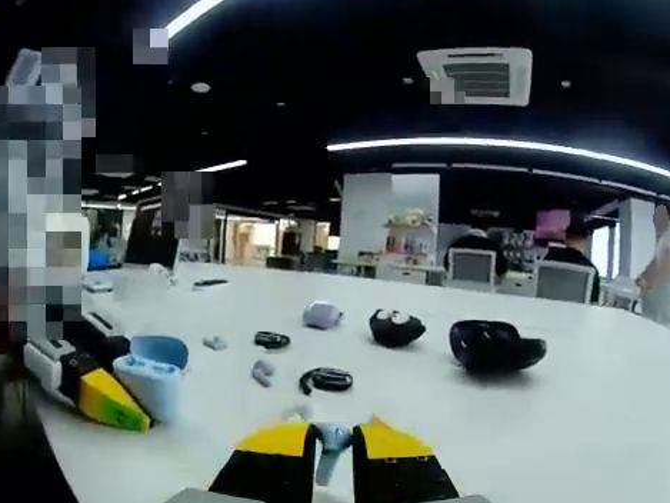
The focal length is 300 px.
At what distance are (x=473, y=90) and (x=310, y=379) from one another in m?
2.851

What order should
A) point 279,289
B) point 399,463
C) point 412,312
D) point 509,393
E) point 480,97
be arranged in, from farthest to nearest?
1. point 480,97
2. point 279,289
3. point 412,312
4. point 509,393
5. point 399,463

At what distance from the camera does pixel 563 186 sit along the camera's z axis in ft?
14.014

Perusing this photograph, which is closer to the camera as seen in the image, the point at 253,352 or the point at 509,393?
the point at 509,393

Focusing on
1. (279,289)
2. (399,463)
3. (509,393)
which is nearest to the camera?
(399,463)

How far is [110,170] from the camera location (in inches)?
162.53

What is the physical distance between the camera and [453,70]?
80.02 inches

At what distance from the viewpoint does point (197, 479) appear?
0.334 feet

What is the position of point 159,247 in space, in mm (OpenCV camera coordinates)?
(-503, -21, 763)

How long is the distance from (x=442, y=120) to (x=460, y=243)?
1.639 meters

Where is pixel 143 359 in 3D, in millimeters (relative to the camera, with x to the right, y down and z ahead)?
(-124, 66, 156)

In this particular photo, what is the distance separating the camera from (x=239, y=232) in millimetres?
5361

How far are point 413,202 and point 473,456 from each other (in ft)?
13.969

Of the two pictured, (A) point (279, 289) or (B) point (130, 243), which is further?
(B) point (130, 243)

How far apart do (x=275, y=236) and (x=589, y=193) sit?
605.0 cm

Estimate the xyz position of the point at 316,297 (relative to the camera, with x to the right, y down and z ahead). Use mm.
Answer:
(-42, 104, 671)

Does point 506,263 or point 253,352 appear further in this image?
point 506,263

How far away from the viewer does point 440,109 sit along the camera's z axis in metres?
2.986

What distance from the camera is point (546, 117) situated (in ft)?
8.196

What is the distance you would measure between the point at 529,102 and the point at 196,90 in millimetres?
3478

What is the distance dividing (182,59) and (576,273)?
12.135ft

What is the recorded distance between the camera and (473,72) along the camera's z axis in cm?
197.3

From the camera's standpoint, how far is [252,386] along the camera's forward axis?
0.707ft
